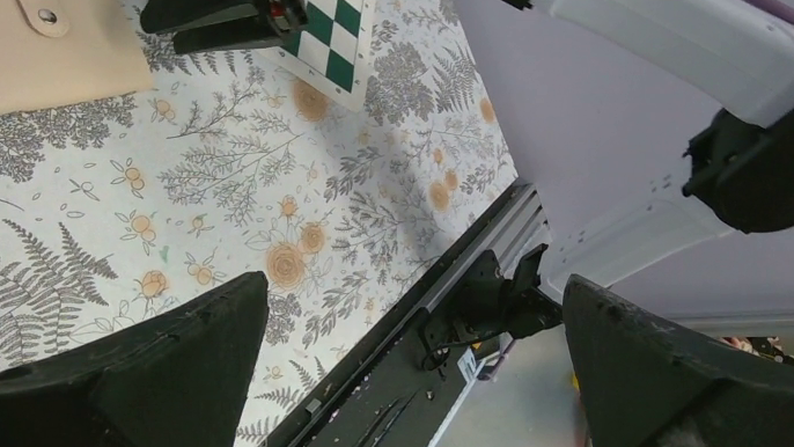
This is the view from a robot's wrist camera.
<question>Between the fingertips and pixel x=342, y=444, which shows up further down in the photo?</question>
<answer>Pixel x=342, y=444</answer>
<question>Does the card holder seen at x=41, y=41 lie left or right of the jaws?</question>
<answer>Left</answer>
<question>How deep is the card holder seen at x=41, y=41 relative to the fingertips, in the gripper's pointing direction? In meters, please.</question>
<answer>0.204 m</answer>
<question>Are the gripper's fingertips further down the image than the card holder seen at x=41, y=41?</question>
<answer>Yes</answer>
